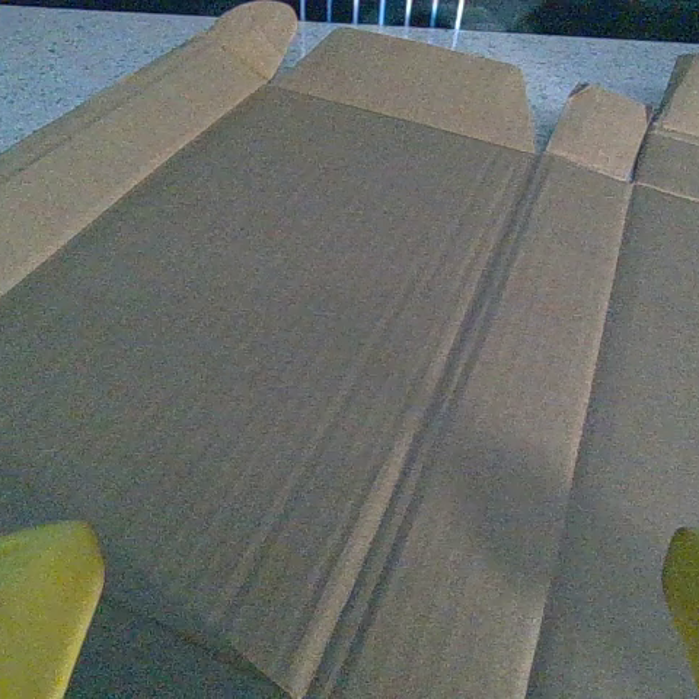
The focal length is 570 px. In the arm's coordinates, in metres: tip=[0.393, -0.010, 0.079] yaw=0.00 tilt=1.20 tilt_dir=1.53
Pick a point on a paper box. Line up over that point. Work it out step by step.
Paper box: at (342, 335)
Spot straight below the gripper: (353, 659)
Offset right in the image ~ -0.008 m
Offset up in the image ~ 0.109 m
Image right, in the arm's axes = (cos(yaw), sin(yaw)) = (cos(0.00), sin(0.00)) = (1.000, 0.000)
Image up, in the arm's axes = (-sin(yaw), cos(yaw)) = (0.000, 1.000)
Move = offset right * image right + offset up * image up = -0.008 * (1.000, 0.000) + 0.109 * (0.000, 1.000) = (-0.008, 0.109) m
Goal = tip + move = (0.393, -0.010) + (-0.008, 0.109) = (0.385, 0.099) m
Distance to move = sqrt((-0.008)**2 + 0.109**2) = 0.109 m
Lined up to begin with (within 0.02 m)? 0.109 >= 0.02, so no
